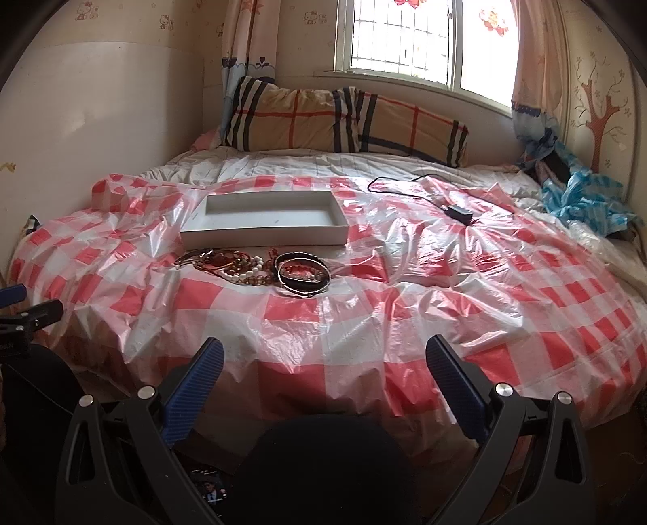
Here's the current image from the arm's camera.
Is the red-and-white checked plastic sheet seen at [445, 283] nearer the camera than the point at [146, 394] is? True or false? false
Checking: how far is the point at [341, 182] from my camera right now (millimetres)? 724 mm
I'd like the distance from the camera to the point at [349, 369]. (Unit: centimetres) 19.8 cm
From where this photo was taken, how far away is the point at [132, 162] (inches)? 28.5 in
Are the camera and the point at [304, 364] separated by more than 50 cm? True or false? false
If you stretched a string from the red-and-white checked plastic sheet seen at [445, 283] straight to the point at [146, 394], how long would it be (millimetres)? 375 mm
